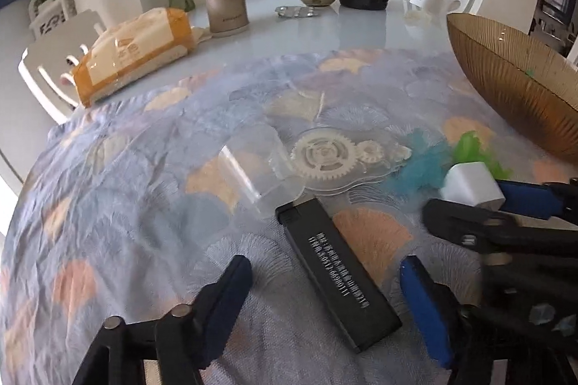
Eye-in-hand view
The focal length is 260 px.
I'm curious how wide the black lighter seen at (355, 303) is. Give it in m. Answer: 0.022 m.
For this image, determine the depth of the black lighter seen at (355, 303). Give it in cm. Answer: 10.1 cm.
